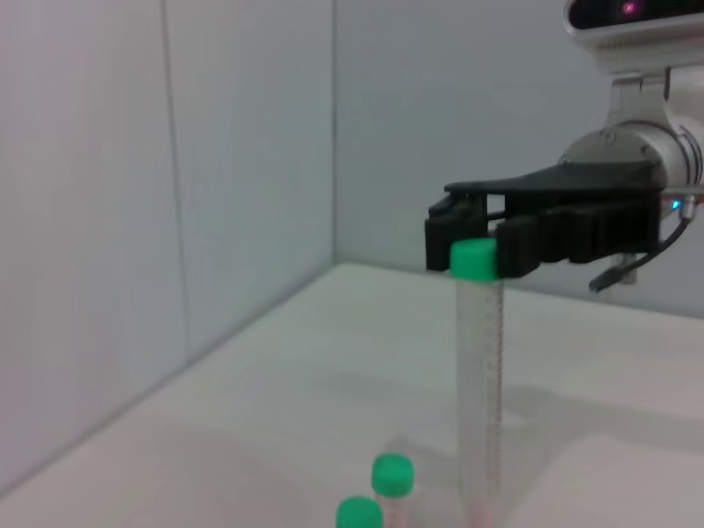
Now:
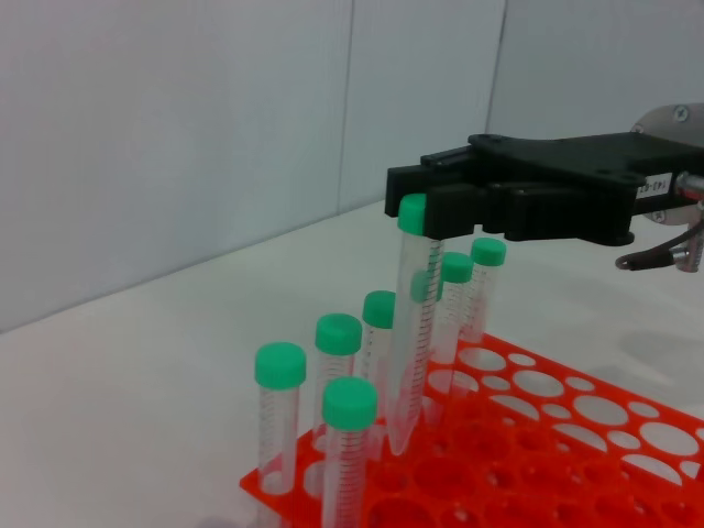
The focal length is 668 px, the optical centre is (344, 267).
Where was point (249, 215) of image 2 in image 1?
[77, 402]
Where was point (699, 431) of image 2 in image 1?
out of view
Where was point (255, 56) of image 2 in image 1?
[61, 218]
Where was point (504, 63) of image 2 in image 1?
[342, 161]
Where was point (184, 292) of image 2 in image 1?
out of view
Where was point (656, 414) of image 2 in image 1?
out of view
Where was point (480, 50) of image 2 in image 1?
[317, 153]
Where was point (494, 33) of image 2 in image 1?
[328, 134]
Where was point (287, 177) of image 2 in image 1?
[121, 343]
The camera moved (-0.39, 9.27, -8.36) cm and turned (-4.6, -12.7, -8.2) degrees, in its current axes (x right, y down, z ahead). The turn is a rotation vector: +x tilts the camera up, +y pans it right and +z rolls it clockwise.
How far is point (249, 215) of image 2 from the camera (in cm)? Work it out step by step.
Match in image 1: (77, 402)
Lens distortion: small
Without the rotation = (77, 402) rotated by (4.6, 12.7, 8.2) degrees = (227, 314)
Shift in y = 314 − 215 = 99 px
Pixels from centre = 314 − 267 = 47 px
Depth = (focal length × move down − pixels from centre × move ahead) ÷ shift = (668 × 9.27 − 47 × (-8.36)) ÷ 99 = (6192.36 − (-392.92)) ÷ 99 = 6585.28 ÷ 99 = 66.5 cm
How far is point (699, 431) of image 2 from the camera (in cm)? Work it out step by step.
Match in image 1: out of view, so can't triangulate
Depth ≈ 36.5 cm
